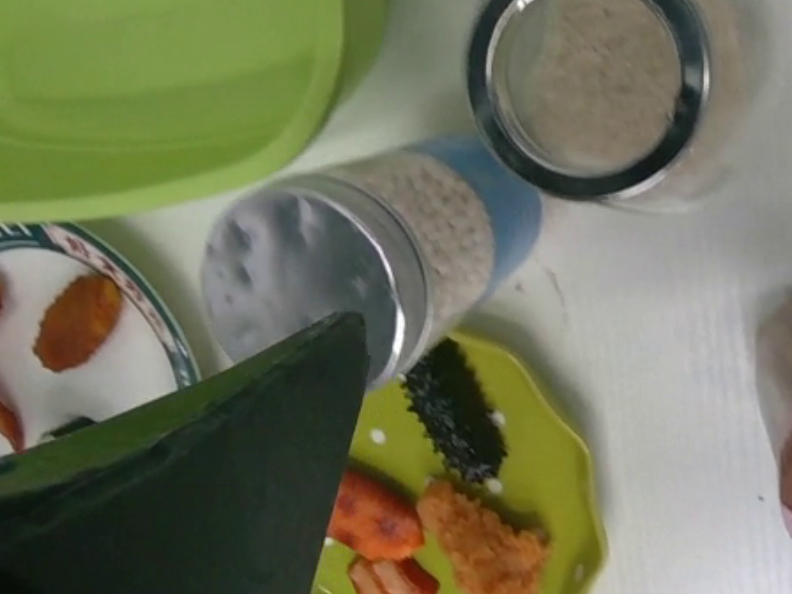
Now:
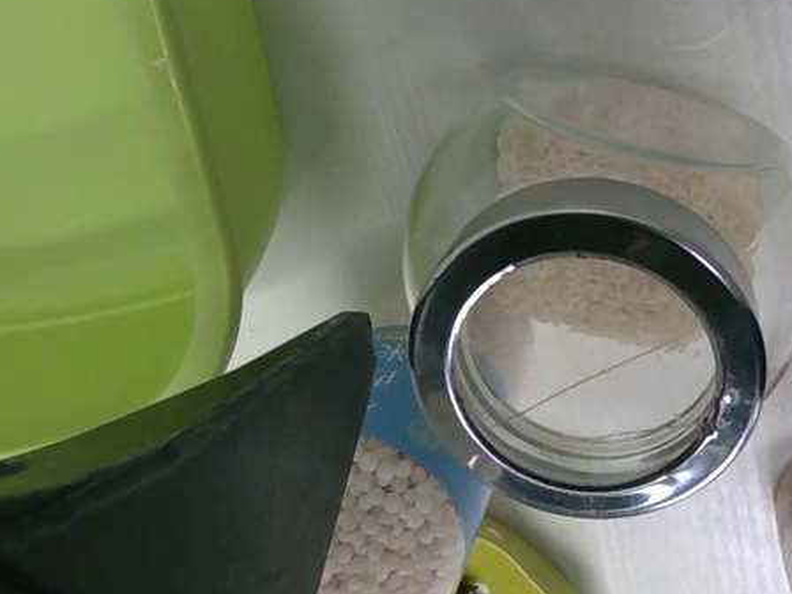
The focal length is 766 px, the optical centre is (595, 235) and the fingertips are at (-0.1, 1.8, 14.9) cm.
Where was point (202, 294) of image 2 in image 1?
[321, 52]
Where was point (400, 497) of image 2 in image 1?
[454, 204]
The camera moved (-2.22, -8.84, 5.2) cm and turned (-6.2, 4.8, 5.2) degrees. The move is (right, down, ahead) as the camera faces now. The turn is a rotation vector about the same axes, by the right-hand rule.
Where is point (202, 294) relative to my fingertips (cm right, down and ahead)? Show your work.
In image 1: (321, 52)
Lens distortion: small
Corrected for the turn = (321, 52) rotated by (6.2, -4.8, -5.2) degrees = (215, -16)
Disparity in y = -16 - 294 = -310 px
Pixels from centre = -16 - 235 = -251 px
Depth = (focal length × move down - pixels from centre × move ahead) / disparity = (766 × (-8.84) - (-251) × 5.2) / (-310) = (-6771.44 - (-1305.2)) / (-310) = -5466.24 / (-310) = 17.6 cm
Right of the camera = (x - centre x) × depth / focal length = (202 - 595) × 17.6 / 766 = -9.0 cm
Down from the camera = (y - centre y) × depth / focal length = (294 - 235) × 17.6 / 766 = 1.4 cm
Offset = (right, down, depth) - fingertips = (-9.0, 1.4, 17.6) - (-0.1, 1.8, 14.9) = (-8.9, -0.4, 2.7) cm
Between the fingers? no
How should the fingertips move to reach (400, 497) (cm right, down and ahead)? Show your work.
In image 1: (454, 204)
Lens distortion: small
Corrected for the turn = (454, 204) rotated by (6.2, -4.8, -5.2) degrees = (379, 135)
Disparity in y = 135 - 497 = -362 px
Pixels from centre = 135 - 235 = -100 px
Depth = (focal length × move down - pixels from centre × move ahead) / disparity = (766 × (-8.84) - (-100) × 5.2) / (-362) = (-6771.44 - (-520)) / (-362) = -6251.44 / (-362) = 17.3 cm
Right of the camera = (x - centre x) × depth / focal length = (400 - 595) × 17.3 / 766 = -4.4 cm
Down from the camera = (y - centre y) × depth / focal length = (497 - 235) × 17.3 / 766 = 5.9 cm
Offset = (right, down, depth) - fingertips = (-4.4, 5.9, 17.3) - (-0.1, 1.8, 14.9) = (-4.3, 4.1, 2.4) cm
Between the fingers? no
